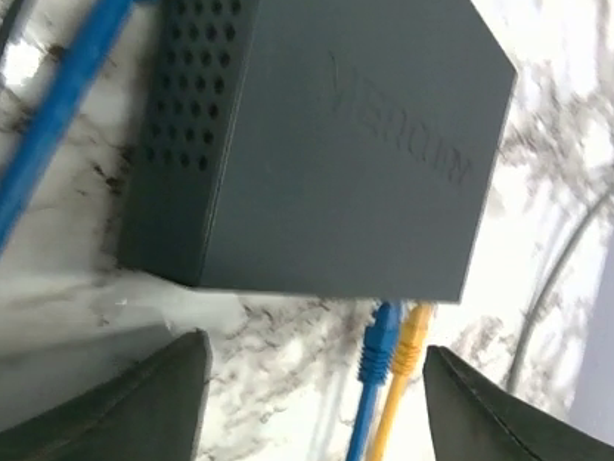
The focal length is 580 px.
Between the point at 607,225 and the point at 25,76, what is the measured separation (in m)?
0.579

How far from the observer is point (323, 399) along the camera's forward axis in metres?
0.218

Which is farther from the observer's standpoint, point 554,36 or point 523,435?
point 554,36

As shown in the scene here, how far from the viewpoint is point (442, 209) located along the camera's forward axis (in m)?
0.203

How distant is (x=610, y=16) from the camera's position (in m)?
0.423

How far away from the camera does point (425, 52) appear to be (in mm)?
173

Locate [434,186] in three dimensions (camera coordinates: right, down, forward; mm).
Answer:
(43, -14, 194)

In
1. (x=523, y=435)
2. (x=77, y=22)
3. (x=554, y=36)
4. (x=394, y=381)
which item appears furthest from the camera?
(x=554, y=36)

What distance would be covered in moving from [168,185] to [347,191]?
0.164ft

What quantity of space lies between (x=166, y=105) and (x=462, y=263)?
14.5cm

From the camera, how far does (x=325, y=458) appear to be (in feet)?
0.747

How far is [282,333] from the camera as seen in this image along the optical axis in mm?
191

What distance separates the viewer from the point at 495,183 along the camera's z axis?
0.313 m

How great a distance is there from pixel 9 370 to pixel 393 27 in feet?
0.406

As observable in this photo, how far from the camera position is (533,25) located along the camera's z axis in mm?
312

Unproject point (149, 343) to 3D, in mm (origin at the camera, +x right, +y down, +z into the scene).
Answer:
(-41, 29, 149)

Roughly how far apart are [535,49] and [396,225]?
0.652 ft

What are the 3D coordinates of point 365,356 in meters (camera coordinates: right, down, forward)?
(0.022, 0.048, 0.218)

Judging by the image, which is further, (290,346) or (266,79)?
(290,346)

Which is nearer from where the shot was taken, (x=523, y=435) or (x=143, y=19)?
(x=523, y=435)

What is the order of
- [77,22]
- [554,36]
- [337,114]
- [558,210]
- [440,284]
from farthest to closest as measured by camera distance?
[558,210] > [554,36] > [440,284] > [337,114] > [77,22]

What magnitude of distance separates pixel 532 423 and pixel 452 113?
0.422 feet

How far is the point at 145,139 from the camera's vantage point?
126mm
